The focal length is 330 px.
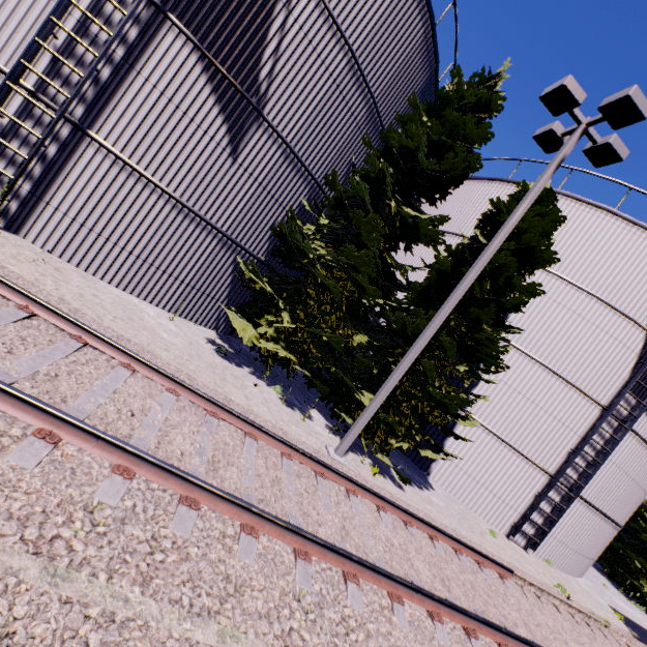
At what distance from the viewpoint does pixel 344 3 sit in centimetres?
859

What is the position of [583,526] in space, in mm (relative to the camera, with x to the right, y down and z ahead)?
(9913, 7738, 12588)

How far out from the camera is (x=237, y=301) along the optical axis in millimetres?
11067

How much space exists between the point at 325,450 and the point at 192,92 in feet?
30.0

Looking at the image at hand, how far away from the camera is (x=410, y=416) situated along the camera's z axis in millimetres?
10148

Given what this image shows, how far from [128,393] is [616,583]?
2767cm

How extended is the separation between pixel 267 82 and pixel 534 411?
536 inches

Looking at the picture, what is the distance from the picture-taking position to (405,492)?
921 cm

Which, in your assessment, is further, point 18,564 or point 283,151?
point 283,151

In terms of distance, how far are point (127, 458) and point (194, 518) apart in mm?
941

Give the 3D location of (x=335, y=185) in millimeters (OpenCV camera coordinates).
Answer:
(394, -4325, 10383)

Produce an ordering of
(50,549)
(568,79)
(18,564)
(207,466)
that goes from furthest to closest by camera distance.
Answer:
(568,79) → (207,466) → (50,549) → (18,564)

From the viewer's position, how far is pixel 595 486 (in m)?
12.3

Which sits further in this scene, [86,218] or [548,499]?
[548,499]

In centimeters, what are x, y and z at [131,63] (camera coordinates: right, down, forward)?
(-420, -571, 729)

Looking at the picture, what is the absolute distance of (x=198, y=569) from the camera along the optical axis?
124 inches

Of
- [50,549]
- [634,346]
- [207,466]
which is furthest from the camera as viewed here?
[634,346]

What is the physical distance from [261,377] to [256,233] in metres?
4.38

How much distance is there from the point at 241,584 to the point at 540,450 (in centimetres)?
1249

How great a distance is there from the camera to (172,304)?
31.5 ft

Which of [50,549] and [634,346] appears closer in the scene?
[50,549]

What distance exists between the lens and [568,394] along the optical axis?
11.9m

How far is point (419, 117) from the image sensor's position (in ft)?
32.7
